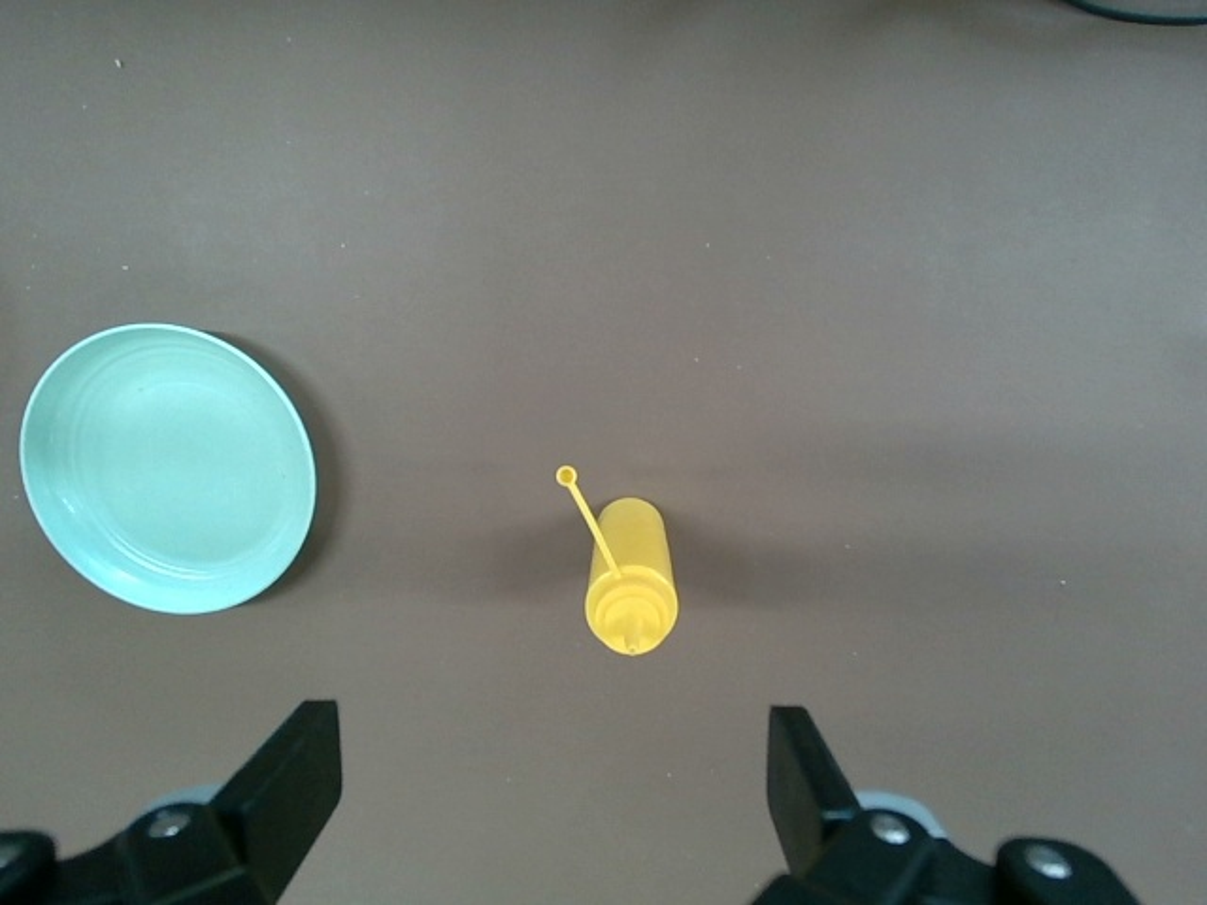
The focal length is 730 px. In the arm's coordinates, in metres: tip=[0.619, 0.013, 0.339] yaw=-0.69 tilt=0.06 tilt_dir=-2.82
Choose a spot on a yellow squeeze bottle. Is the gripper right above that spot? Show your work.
Yellow squeeze bottle: pixel (630, 585)
Where the gripper would land: (602, 460)
Offset right in the image ≈ 0.017 m
Offset up in the image ≈ -0.038 m
Image right, in the arm's axes = (cos(yaw), sin(yaw)) = (cos(-0.69), sin(-0.69)) = (0.771, -0.637)
Image up, in the arm's axes = (-sin(yaw), cos(yaw)) = (0.637, 0.771)
Move = offset right * image right + offset up * image up = 0.017 * (0.771, -0.637) + (-0.038) * (0.637, 0.771) = (-0.011, -0.040) m
Goal = tip + move = (0.619, 0.013) + (-0.011, -0.040) = (0.608, -0.027) m
Length of the move = sqrt((-0.011)^2 + (-0.040)^2) = 0.041 m
Lined up (within 0.02 m)? 0.041 >= 0.02, so no
